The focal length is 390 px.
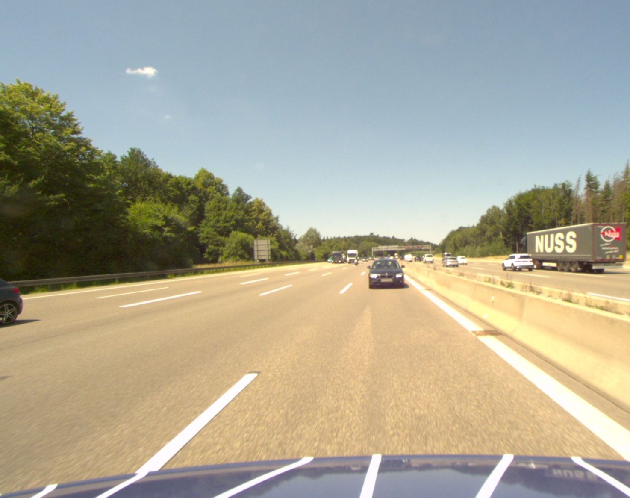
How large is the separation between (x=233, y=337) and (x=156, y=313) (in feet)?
18.7

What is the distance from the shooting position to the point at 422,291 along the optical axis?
56.0 ft

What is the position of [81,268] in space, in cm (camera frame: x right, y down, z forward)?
(-1856, 172, 3574)

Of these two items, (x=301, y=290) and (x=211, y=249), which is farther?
(x=211, y=249)

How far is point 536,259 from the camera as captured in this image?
31096mm

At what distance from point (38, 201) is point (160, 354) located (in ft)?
88.0

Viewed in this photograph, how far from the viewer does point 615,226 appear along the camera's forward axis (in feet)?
80.4

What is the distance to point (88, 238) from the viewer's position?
118ft

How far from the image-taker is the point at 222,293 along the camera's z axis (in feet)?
66.9

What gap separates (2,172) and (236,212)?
5413cm

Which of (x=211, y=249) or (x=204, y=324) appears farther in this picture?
(x=211, y=249)

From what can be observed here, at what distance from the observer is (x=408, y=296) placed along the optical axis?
1519 centimetres

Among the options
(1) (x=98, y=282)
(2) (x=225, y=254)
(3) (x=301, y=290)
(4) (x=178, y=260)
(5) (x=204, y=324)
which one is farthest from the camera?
(2) (x=225, y=254)

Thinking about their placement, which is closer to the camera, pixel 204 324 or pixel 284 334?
pixel 284 334

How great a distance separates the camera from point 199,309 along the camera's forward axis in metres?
14.2

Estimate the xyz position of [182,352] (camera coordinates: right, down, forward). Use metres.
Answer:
(-2.33, 1.93, 7.64)

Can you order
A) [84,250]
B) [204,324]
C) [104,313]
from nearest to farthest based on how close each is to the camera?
[204,324], [104,313], [84,250]

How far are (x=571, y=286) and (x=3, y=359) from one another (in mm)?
21194

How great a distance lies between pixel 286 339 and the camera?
823cm

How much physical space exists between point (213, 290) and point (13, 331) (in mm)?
11850

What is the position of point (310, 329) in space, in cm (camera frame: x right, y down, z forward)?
(1, 188, 907)

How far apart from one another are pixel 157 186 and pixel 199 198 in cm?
1723

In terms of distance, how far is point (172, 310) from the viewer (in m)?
14.6
